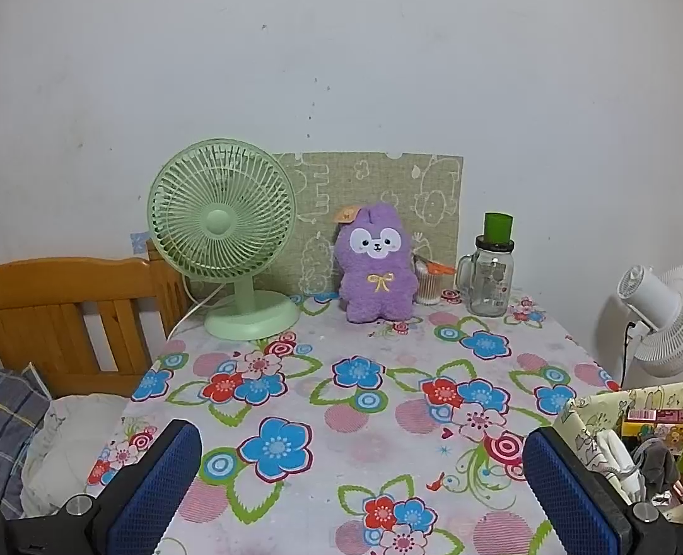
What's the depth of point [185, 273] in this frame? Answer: ~566mm
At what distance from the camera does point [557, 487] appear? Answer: ~80mm
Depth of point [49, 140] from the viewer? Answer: ~651mm
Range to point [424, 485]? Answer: ~341mm
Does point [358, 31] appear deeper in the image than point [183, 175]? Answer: Yes
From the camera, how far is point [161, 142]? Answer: ~686mm
